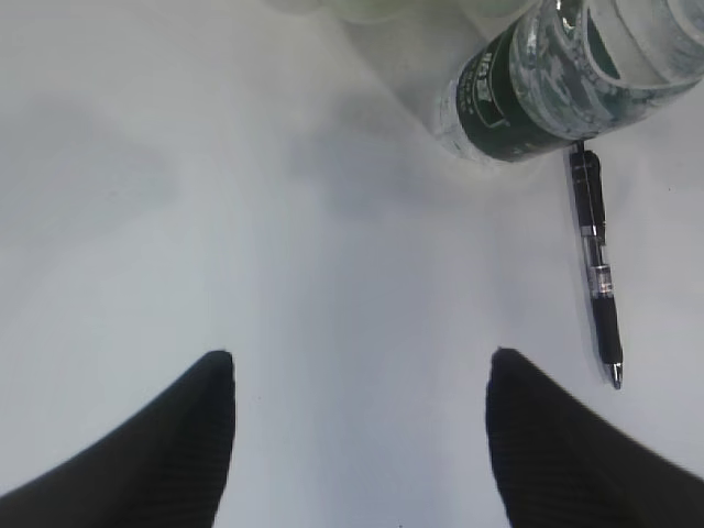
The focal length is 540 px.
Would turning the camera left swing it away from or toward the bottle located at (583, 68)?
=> away from
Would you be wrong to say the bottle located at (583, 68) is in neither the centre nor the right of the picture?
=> yes
